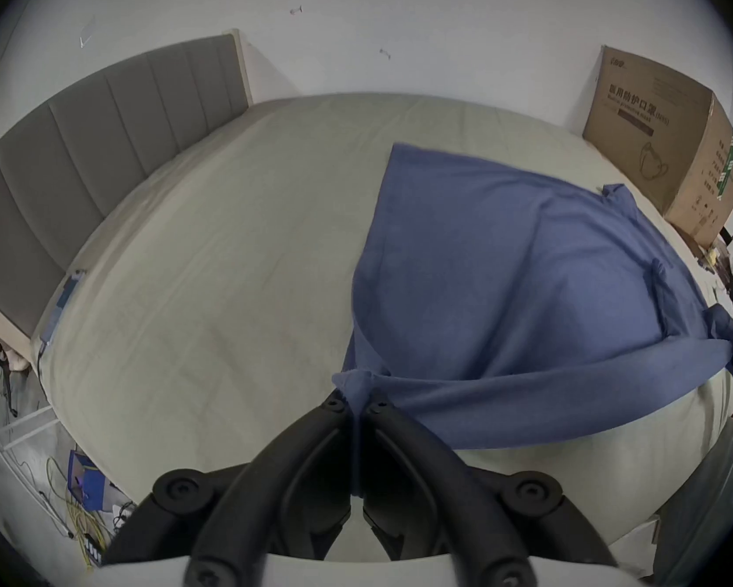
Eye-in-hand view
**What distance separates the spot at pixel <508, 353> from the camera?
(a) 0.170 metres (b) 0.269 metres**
a

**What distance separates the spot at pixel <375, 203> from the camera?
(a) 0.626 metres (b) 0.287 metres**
b

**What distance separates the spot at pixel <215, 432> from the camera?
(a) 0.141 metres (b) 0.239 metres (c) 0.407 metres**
a

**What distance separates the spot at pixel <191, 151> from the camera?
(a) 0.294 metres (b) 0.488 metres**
b

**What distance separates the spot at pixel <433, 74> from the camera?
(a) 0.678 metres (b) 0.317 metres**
a

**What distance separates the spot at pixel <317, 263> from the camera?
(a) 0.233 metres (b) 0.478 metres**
a

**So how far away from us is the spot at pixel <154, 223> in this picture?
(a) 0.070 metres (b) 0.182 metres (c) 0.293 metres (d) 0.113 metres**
c

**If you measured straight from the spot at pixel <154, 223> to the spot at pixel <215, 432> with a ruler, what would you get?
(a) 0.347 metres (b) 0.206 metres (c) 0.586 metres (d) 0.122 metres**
a

